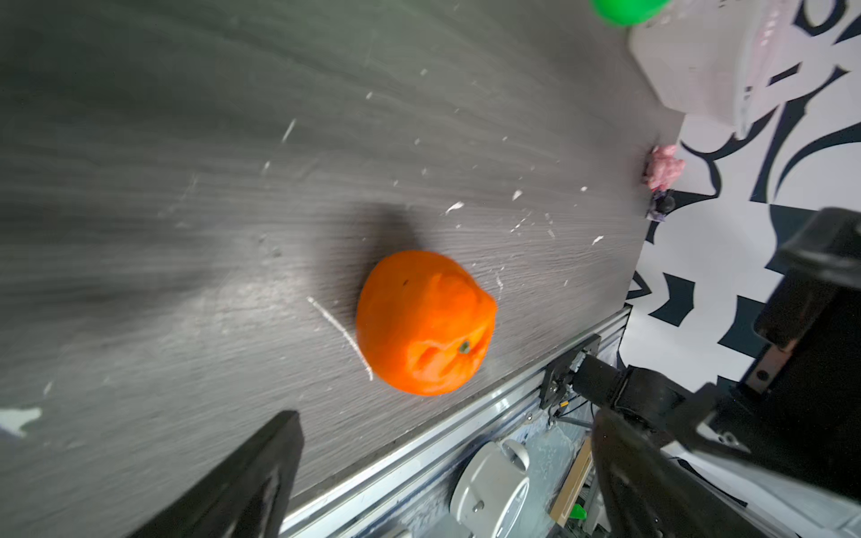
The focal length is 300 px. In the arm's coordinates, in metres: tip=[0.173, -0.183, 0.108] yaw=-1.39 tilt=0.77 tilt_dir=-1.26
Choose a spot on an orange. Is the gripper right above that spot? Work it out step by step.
Orange: pixel (426, 323)
Going straight down, the gripper lands at: (313, 309)
Error right in the picture ≈ 0.029 m
Error up in the picture ≈ 0.006 m (measured parallel to the ground, though from here the point appears below the landing spot)
Picture right, in the arm's axes = (cos(yaw), sin(yaw)) = (cos(-1.39), sin(-1.39)) = (0.180, -0.984)
Picture up, in the arm's axes = (-sin(yaw), cos(yaw)) = (0.984, 0.180)
Move = error right · picture right + error up · picture up = 0.029 · (0.180, -0.984) + 0.006 · (0.984, 0.180) = (0.011, -0.027) m
New position = tip + move = (0.173, -0.183) + (0.011, -0.027) = (0.184, -0.210) m
Length of the move = √(0.011² + (-0.027)²) = 0.029 m
Lined up (within 0.02 m)? 0.029 ≥ 0.02, so no
